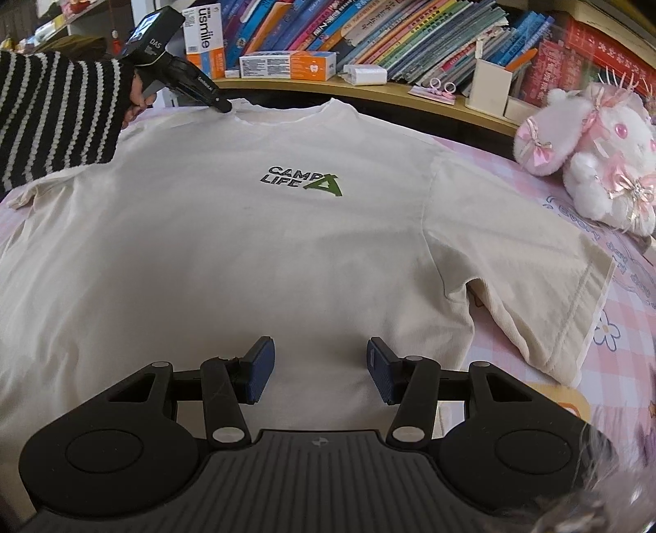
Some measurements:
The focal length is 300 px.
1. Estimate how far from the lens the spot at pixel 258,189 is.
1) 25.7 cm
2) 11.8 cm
1) 25.7 cm
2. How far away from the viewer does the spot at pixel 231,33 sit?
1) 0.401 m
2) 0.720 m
1) 0.401 m
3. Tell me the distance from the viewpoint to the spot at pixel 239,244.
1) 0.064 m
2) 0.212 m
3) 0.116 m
2) 0.212 m
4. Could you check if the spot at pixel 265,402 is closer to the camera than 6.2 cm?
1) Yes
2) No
2) No
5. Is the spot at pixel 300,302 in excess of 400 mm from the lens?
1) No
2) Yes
1) No
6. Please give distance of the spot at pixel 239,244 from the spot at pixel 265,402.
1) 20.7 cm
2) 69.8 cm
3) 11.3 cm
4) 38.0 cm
3) 11.3 cm
